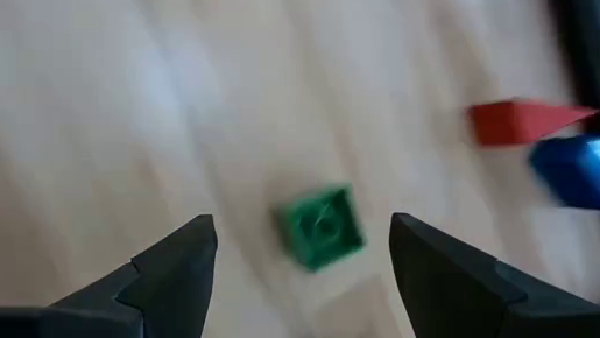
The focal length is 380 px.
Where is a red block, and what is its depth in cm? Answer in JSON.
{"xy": [510, 122], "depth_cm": 20.7}
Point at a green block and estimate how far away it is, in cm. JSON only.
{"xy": [319, 225], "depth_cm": 17.6}
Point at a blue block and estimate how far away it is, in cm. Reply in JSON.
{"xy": [576, 161], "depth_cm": 21.7}
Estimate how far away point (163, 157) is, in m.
0.173
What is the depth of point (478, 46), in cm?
23.4
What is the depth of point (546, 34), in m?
0.250
